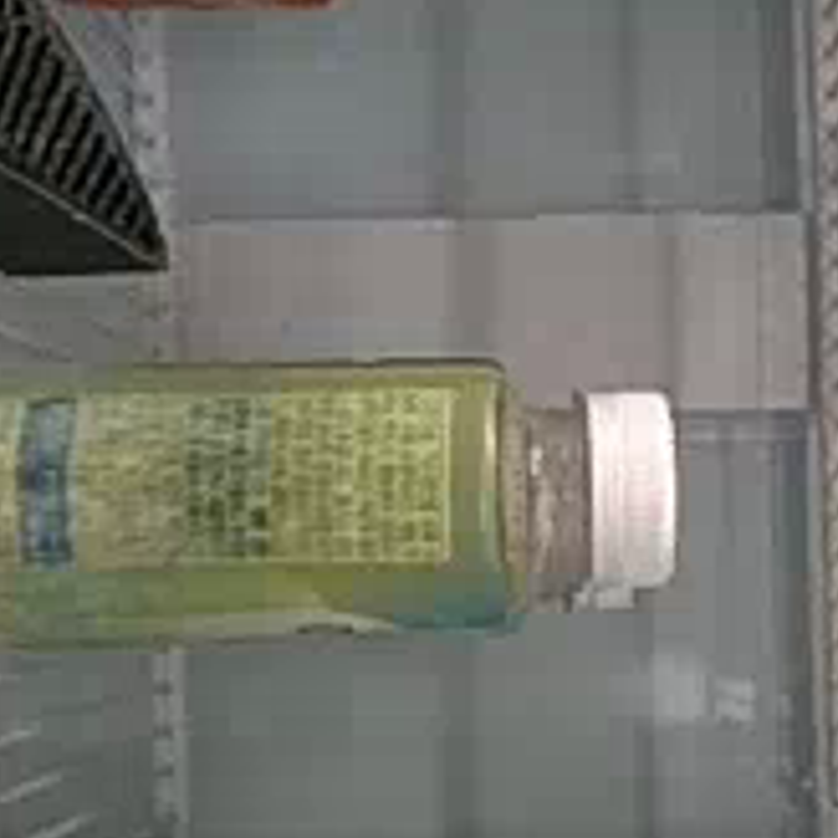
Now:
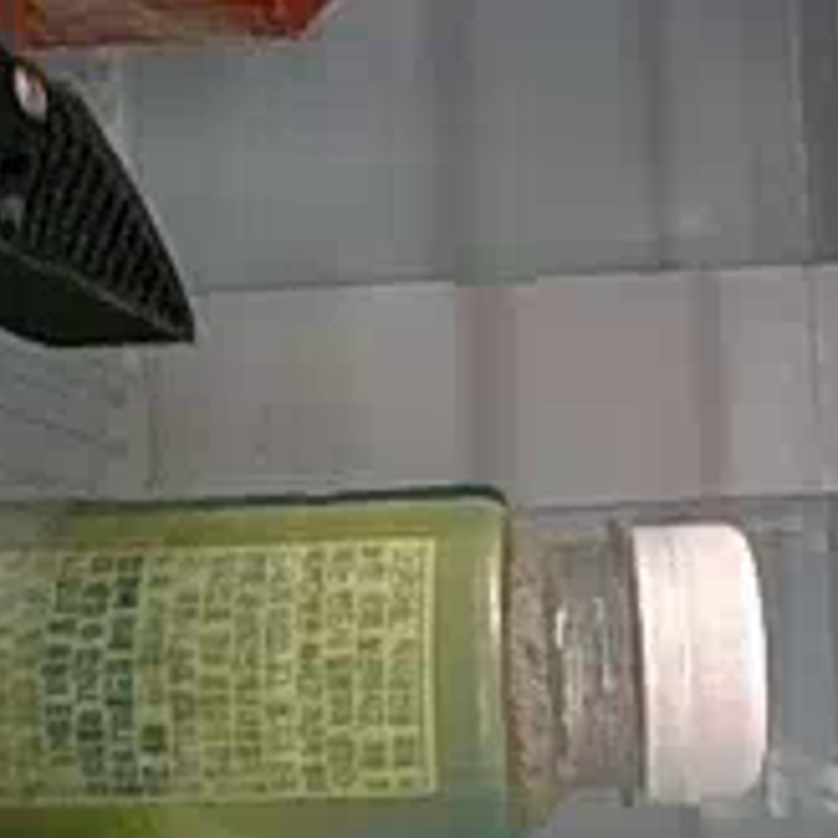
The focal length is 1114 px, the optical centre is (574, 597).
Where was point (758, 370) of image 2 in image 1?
[712, 303]
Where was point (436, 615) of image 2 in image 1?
[452, 438]
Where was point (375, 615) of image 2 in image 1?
[410, 437]
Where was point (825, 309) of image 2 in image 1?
[771, 251]
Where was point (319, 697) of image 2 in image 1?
[372, 492]
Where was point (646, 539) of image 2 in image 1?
[597, 401]
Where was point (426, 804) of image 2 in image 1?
[442, 569]
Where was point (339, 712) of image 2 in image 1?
[386, 503]
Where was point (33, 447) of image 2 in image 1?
[79, 354]
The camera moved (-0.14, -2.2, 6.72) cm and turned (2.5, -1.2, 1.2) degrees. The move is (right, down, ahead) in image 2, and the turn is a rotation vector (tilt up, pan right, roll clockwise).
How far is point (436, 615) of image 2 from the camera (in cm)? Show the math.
Same point in image 1: (452, 438)
Lens distortion: small
Without the rotation = (452, 438) rotated by (-2.5, 1.2, -1.2) degrees = (473, 490)
Parallax in y = 490 − 615 = -125 px
Pixels from centre = 490 − 597 = -107 px
Depth = (focal length × move down − pixels from centre × move ahead) ÷ parallax = (1114 × (-2.2) − (-107) × 6.72) ÷ (-125) = (-2450.8 − (-719.04)) ÷ (-125) = -1731.76 ÷ (-125) = 13.9 cm
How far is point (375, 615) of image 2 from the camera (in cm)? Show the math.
Same point in image 1: (410, 437)
Lens distortion: small
Without the rotation = (410, 437) rotated by (-2.5, 1.2, -1.2) degrees = (432, 490)
Parallax in y = 490 − 615 = -125 px
Pixels from centre = 490 − 597 = -107 px
Depth = (focal length × move down − pixels from centre × move ahead) ÷ parallax = (1114 × (-2.2) − (-107) × 6.72) ÷ (-125) = (-2450.8 − (-719.04)) ÷ (-125) = -1731.76 ÷ (-125) = 13.9 cm
